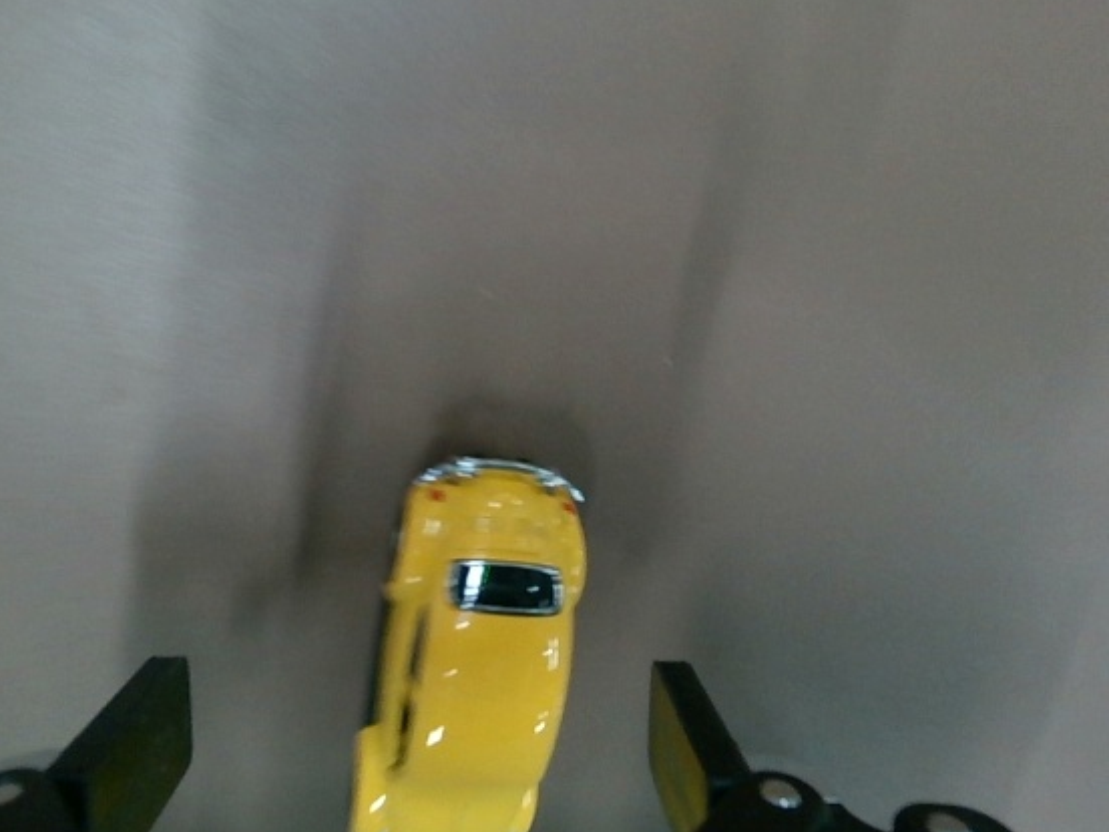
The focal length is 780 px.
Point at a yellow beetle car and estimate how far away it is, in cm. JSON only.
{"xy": [455, 744], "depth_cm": 17.6}
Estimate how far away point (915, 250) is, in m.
0.207
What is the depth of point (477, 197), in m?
0.183
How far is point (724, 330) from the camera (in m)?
0.202
